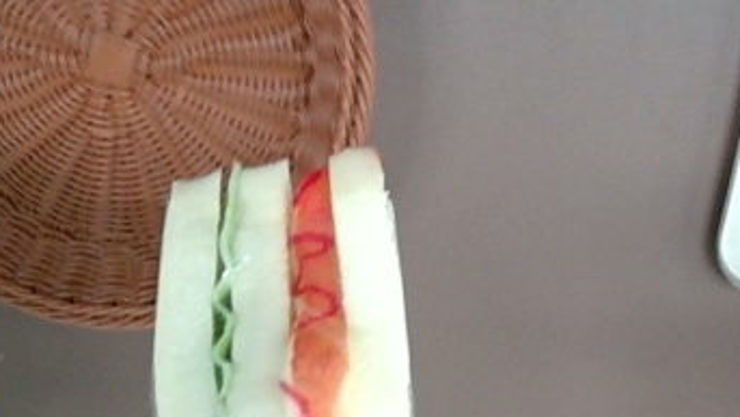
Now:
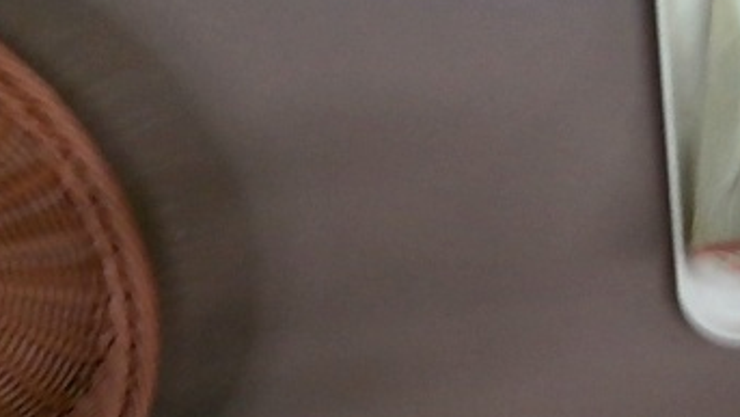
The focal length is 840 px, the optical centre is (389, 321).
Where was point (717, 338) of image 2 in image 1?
[736, 280]
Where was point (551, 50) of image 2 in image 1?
[685, 36]
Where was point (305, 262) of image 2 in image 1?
[454, 148]
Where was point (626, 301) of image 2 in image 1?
[678, 238]
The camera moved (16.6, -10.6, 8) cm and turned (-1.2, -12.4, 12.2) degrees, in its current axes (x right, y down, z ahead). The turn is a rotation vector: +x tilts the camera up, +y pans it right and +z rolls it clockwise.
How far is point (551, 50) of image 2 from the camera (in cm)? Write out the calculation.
Match in image 1: (685, 36)
Lens distortion: small
With the camera's turn undone = (685, 36) rotated by (1.2, 12.4, -12.2) degrees = (832, -97)
Disparity in x = 832 − 551 = 281 px
Pixels from centre = 832 − 389 = 443 px
Depth = (focal length × move right − pixels from centre × move ahead) ÷ disparity = (840 × 16.6 − 443 × 8) ÷ 281 = (13944 − 3544) ÷ 281 = 10400 ÷ 281 = 37.0 cm
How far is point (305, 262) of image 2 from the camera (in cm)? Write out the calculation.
Match in image 1: (454, 148)
Lens distortion: small
With the camera's turn undone = (454, 148) rotated by (1.2, 12.4, -12.2) degrees = (600, 93)
Disparity in x = 600 − 305 = 295 px
Pixels from centre = 600 − 389 = 211 px
Depth = (focal length × move right − pixels from centre × move ahead) ÷ disparity = (840 × 16.6 − 211 × 8) ÷ 295 = (13944 − 1688) ÷ 295 = 12256 ÷ 295 = 41.5 cm
